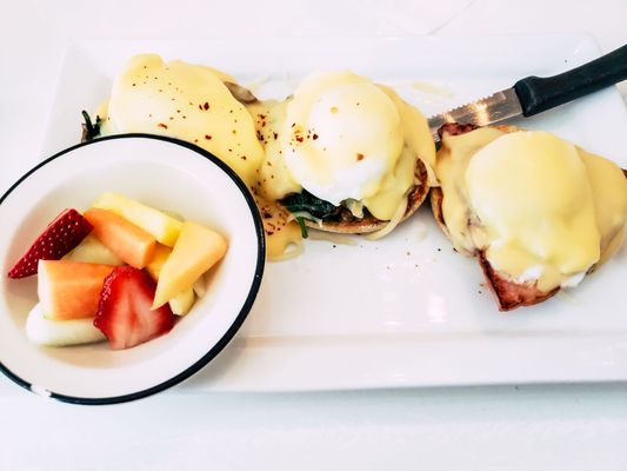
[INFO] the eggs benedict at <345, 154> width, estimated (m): 0.103
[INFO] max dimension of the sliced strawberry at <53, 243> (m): 0.044
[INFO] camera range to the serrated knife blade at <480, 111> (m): 0.512
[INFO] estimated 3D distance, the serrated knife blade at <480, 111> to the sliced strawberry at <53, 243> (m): 0.243
